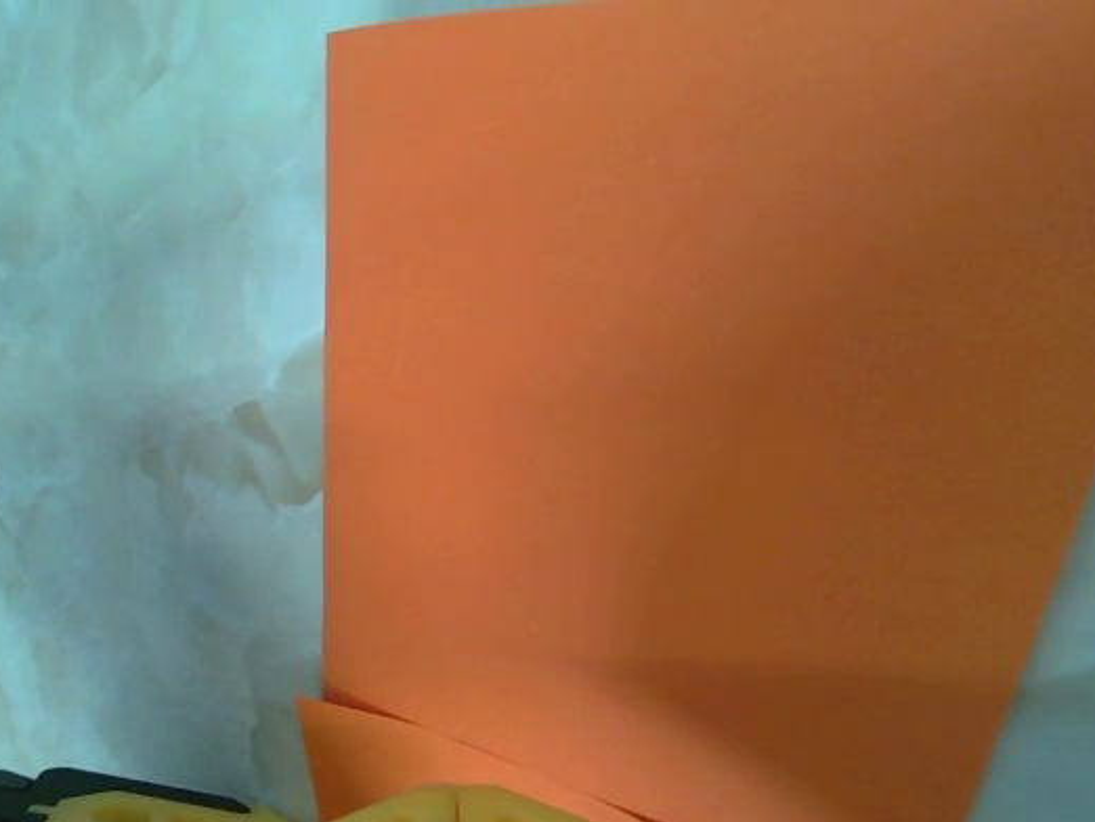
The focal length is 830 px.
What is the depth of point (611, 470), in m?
0.11
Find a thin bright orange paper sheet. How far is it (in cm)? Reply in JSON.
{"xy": [728, 344], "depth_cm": 9.6}
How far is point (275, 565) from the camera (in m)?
0.15
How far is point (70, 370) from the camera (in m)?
0.19
